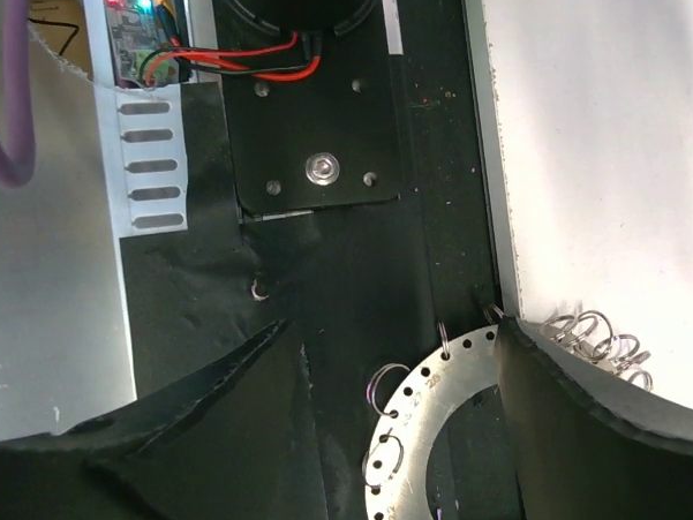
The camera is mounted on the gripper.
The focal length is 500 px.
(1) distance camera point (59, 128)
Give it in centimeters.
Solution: Somewhere near 20cm.
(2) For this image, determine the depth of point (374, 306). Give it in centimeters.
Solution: About 22cm.
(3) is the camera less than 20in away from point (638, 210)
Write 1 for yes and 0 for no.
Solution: 1
